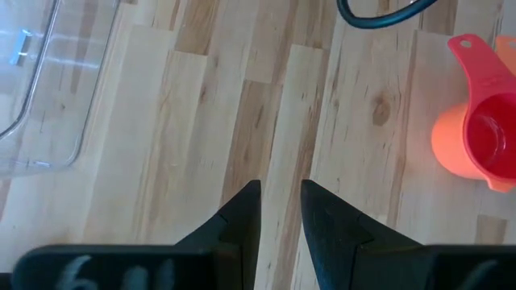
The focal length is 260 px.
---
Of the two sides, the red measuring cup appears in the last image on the right.
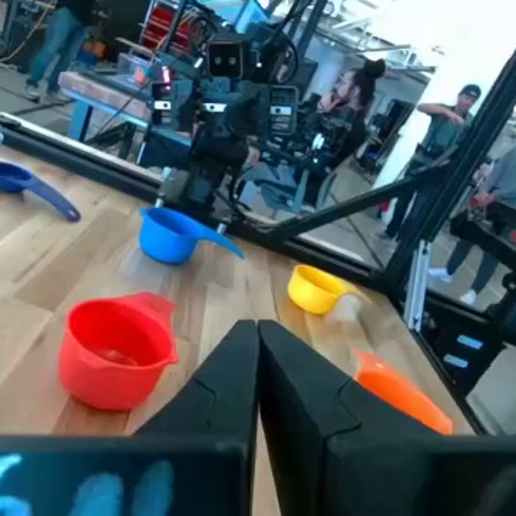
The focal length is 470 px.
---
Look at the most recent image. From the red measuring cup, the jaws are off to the right as seen in the photo.
